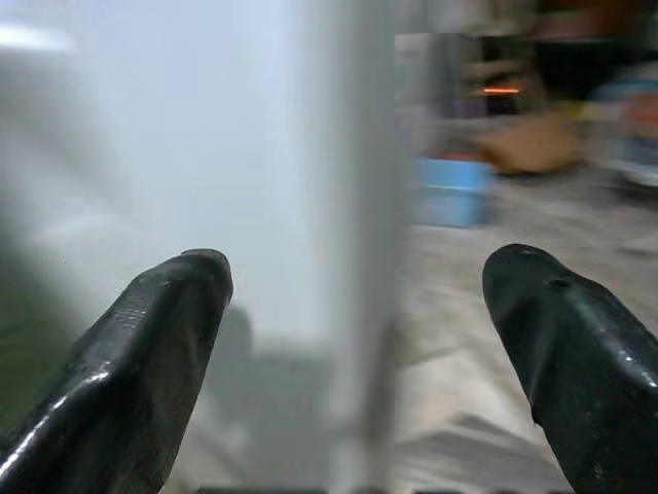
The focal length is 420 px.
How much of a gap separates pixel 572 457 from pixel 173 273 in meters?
0.08

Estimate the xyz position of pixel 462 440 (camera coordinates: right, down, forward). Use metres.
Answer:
(0.264, 0.397, 0.846)

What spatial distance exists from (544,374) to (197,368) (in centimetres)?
6.5

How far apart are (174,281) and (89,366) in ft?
0.07

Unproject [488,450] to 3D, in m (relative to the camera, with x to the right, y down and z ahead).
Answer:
(0.315, 0.411, 0.834)

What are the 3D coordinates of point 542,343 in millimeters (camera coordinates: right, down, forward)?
(39, 18, 76)

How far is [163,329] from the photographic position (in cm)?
6.5

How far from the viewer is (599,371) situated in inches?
2.46

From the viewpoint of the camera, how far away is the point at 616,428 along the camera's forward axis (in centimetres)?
6.0

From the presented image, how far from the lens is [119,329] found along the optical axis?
62 millimetres

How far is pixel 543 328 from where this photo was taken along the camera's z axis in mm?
76

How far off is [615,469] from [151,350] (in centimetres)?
7.0

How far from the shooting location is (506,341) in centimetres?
9.1

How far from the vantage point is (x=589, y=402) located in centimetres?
6.5

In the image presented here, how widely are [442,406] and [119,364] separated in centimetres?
92.9

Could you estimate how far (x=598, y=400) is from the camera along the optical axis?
63 millimetres

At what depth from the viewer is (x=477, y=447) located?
0.84m
